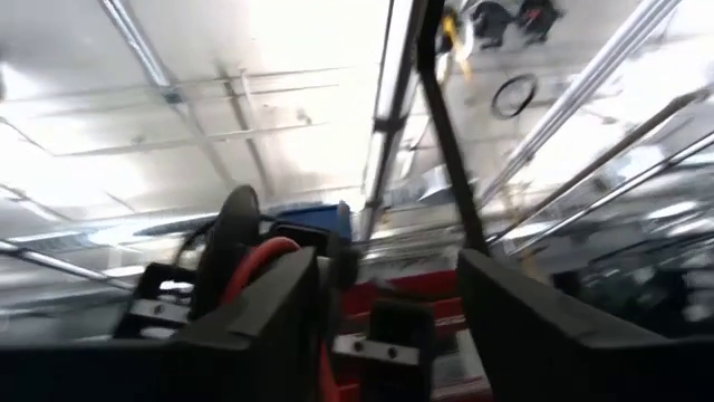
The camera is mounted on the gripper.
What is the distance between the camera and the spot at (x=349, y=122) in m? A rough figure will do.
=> approx. 3.3 m
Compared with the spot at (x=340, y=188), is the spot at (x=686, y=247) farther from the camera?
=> yes
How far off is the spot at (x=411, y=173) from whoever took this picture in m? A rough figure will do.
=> approx. 4.1 m
